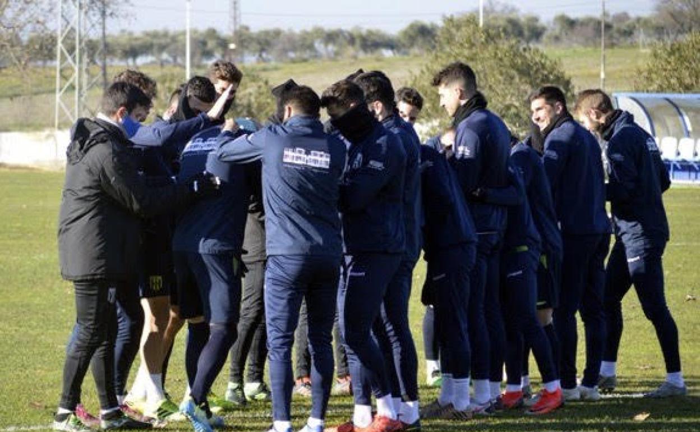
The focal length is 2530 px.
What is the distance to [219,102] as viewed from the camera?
17.0 meters

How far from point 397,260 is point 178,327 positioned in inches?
115

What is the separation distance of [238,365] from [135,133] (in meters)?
2.29

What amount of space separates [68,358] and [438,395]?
4438 millimetres

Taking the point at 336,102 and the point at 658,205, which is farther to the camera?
the point at 658,205

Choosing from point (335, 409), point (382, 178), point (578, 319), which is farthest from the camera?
point (578, 319)

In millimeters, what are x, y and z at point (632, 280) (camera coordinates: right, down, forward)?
(2294, 526, 20516)

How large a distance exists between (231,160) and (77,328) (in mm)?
1545

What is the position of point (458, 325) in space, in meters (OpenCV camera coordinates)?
(0.73, 0.74, 17.05)

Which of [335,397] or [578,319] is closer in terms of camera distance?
[335,397]

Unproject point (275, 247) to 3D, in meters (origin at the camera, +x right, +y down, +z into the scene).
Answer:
(-0.44, 0.19, 15.08)

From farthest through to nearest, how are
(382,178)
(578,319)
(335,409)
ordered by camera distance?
(578,319) > (335,409) > (382,178)

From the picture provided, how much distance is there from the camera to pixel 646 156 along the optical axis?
20.1m

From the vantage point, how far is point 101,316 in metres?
16.0

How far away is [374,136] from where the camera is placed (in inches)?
619

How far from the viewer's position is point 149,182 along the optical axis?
16078 millimetres

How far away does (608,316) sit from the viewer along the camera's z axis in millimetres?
20984

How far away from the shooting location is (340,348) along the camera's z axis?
20.1 m

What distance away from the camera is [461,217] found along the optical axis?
55.6 feet

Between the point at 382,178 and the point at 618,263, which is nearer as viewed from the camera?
the point at 382,178

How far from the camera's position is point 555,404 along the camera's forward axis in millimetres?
18109

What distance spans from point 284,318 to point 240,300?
1193 mm

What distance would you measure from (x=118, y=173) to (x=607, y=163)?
670cm
